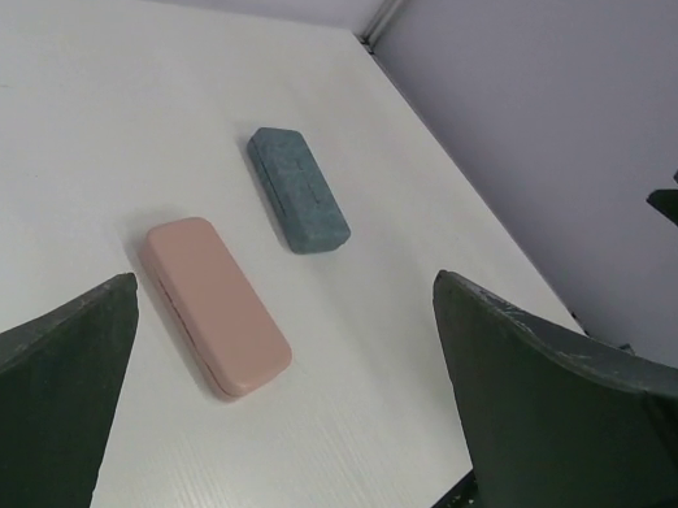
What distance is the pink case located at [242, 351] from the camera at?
Around 16.2 in.
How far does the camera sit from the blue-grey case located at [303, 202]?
It's roughly 21.6 in from the lens.
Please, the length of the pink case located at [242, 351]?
It's 6.3 in long.
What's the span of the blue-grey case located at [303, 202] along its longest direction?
Probably 6.4 in.
